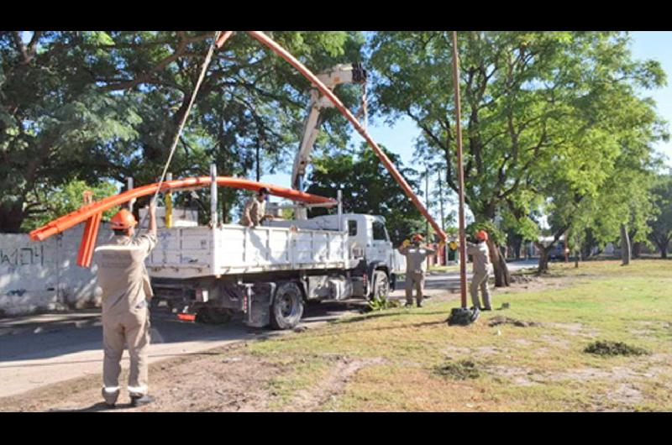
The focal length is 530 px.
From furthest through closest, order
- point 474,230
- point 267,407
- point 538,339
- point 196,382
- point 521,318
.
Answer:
1. point 474,230
2. point 521,318
3. point 538,339
4. point 196,382
5. point 267,407

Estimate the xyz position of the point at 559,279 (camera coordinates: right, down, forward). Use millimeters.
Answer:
(9827, 2498, 23234)

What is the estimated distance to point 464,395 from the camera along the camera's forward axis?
542 cm

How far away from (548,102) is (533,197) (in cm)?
622

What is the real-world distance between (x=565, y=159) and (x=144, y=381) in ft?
57.3

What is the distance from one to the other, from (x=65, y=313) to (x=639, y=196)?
2974cm

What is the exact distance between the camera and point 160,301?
31.1 ft

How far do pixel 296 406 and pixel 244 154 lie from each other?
560 inches

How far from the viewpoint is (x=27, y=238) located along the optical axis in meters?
14.1

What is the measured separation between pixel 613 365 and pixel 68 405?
6424mm

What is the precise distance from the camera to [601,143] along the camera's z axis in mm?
18016

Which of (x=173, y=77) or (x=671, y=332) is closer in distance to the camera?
(x=671, y=332)

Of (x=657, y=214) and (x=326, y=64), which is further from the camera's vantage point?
(x=657, y=214)

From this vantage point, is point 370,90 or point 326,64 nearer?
point 326,64

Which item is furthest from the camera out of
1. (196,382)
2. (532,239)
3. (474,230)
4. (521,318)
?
(532,239)

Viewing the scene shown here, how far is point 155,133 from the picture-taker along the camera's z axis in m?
14.3

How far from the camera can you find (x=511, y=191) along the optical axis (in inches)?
752

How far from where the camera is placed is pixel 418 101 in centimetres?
1902

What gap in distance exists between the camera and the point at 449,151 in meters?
20.6

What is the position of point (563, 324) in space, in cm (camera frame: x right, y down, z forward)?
(423, 190, 982)

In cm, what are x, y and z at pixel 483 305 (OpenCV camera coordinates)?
(343, 193, 1228)

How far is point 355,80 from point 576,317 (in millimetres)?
7440

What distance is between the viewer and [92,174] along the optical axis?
15.8m
